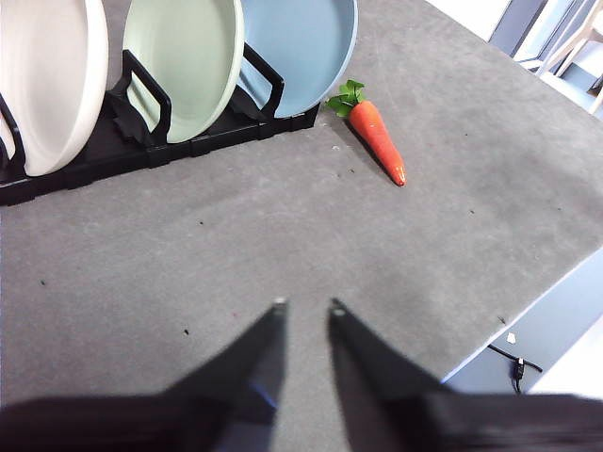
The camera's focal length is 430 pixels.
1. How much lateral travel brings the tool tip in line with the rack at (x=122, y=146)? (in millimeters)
Left: 200 millimeters.
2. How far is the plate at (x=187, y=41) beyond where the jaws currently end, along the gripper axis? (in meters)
About 0.396 meters.
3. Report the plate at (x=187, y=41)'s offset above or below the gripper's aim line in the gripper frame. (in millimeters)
Up: 97 millimeters.
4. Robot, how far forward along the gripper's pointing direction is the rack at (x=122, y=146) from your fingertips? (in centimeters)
About 35.0 centimeters.
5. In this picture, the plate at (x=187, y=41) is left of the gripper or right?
Left.
